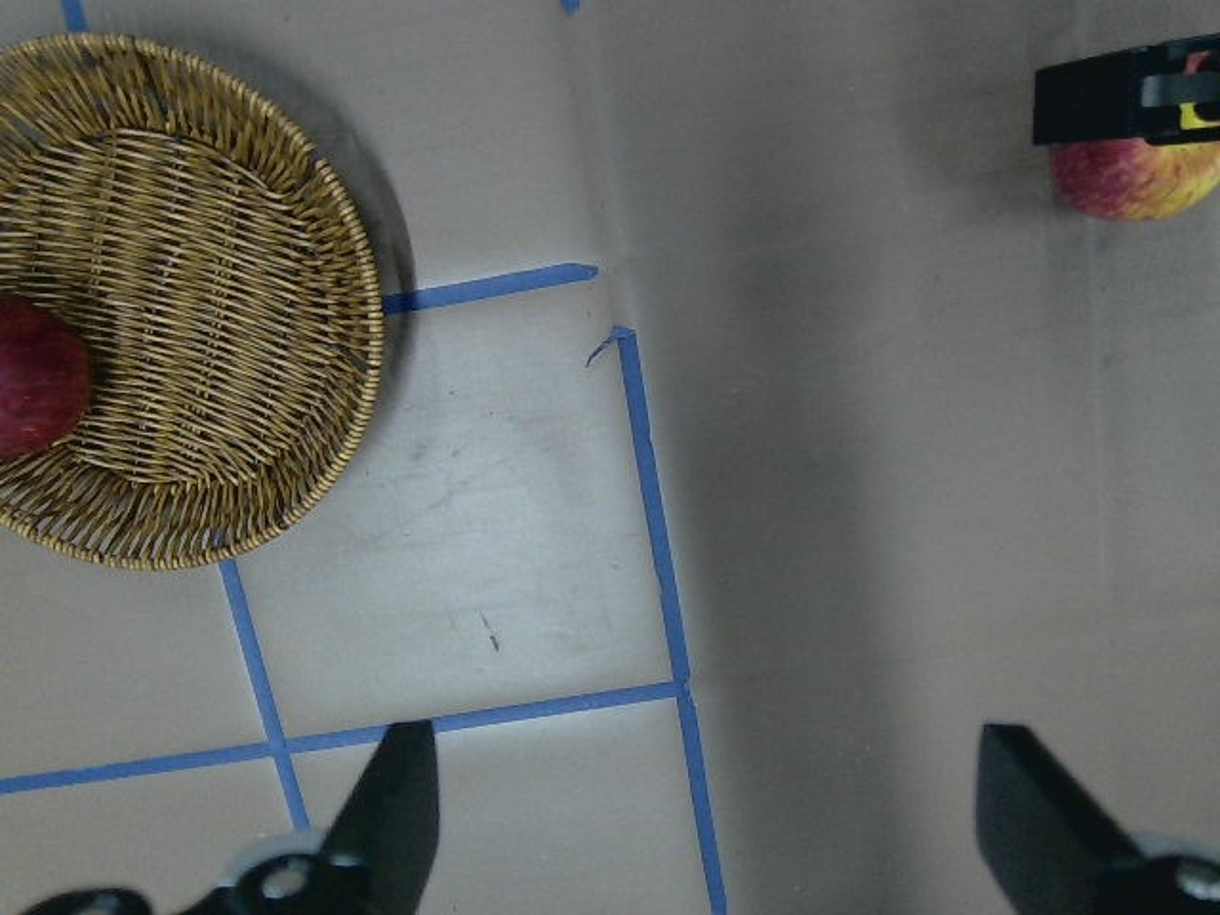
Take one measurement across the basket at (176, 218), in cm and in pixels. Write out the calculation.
Physical span ≈ 23.7 cm
Opposite edges: (191, 56), (191, 565)
Span in the image = 565 − 56 = 509 px
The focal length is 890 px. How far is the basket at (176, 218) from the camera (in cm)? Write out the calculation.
Distance from the camera = focal length × physical span ÷ span in the image = 890 × 23.7 ÷ 509 = 41.4 cm
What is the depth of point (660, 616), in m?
0.49
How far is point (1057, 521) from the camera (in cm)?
47.9
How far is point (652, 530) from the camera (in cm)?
47.6
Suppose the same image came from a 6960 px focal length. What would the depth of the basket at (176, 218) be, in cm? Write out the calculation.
Distance from the camera = focal length × physical span ÷ span in the image = 6960 × 23.7 ÷ 509 = 324.1 cm
